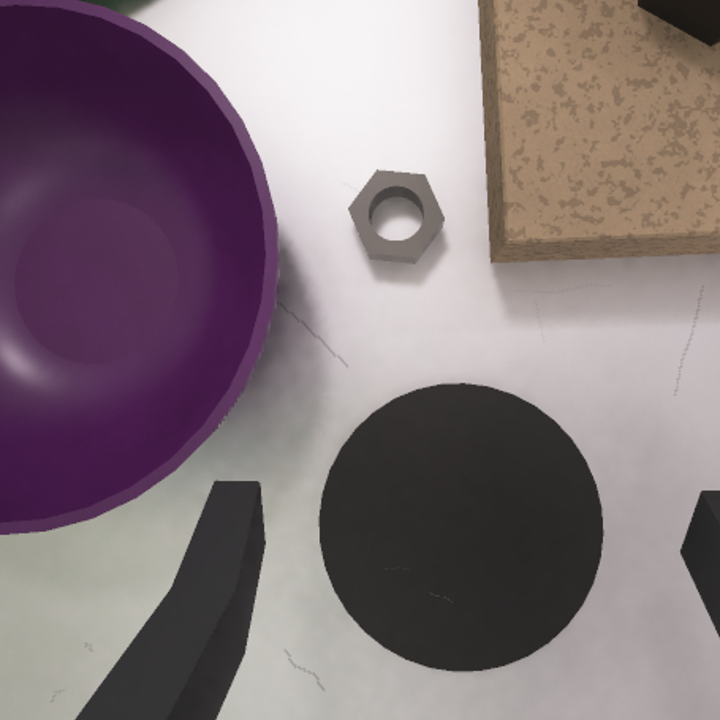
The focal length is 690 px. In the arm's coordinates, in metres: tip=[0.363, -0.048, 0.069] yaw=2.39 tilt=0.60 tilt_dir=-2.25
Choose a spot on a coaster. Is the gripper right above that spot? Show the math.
Coaster: pixel (461, 527)
Going straight down, the gripper lands at: (456, 471)
Error right in the image ≈ 0.002 m
Error up in the image ≈ -0.017 m
Image right, in the arm's axes = (cos(yaw), sin(yaw)) = (cos(2.39), sin(2.39)) = (-0.731, 0.683)
Image up, in the arm's axes = (-sin(yaw), cos(yaw)) = (-0.683, -0.731)
Move = error right × image right + error up × image up = 0.002 × (-0.731, 0.683) + (-0.017) × (-0.683, -0.731) = (0.010, 0.014) m
Target = tip + move = (0.363, -0.048) + (0.010, 0.014) = (0.373, -0.034) m
Distance to move = √(0.010² + 0.014²) = 0.017 m
Lined up (within 0.02 m)? 0.017 < 0.02, so yes
